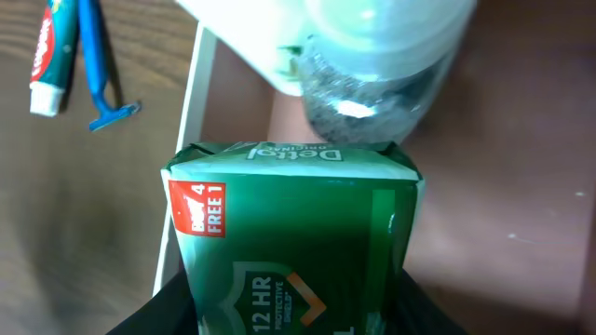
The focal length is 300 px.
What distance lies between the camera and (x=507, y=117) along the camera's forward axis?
169mm

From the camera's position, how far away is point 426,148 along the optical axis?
18.0cm

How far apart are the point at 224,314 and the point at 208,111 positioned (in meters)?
0.086

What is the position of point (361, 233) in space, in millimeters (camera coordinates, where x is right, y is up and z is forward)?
(14, -14, 62)

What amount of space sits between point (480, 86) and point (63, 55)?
0.311m

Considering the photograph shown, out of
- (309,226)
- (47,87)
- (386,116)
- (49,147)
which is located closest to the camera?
(309,226)

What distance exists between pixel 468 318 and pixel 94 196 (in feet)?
0.919

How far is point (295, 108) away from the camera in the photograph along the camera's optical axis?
0.662 ft

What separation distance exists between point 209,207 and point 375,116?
5.6 centimetres

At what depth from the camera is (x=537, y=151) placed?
0.541 ft

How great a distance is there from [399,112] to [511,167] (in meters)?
0.121

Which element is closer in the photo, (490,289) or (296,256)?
(296,256)

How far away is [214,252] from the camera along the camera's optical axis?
0.209 ft

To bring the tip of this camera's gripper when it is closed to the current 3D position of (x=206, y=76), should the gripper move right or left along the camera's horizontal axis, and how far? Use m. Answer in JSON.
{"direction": "left", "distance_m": 0.036}

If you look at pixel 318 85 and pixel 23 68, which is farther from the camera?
pixel 23 68

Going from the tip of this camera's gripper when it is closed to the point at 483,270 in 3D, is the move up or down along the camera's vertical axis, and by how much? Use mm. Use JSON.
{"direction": "down", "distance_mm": 24}

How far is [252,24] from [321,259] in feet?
0.227

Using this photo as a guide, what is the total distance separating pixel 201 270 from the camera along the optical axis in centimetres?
6.5

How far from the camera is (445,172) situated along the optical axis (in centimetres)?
17.6

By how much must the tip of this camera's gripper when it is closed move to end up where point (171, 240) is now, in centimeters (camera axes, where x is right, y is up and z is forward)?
(-4.7, 0.6, 2.1)

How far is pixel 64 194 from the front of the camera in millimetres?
254

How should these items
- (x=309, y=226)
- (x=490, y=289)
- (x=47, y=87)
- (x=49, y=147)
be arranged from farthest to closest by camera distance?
(x=49, y=147) > (x=47, y=87) > (x=490, y=289) > (x=309, y=226)

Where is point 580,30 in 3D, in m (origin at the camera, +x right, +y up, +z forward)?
(0.155, 0.074, 0.163)

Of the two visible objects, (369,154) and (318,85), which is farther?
(318,85)

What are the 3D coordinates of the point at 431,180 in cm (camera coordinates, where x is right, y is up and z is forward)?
(8.1, -0.8, 17.8)

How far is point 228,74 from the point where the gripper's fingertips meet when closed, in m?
0.094

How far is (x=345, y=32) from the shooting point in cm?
7.1
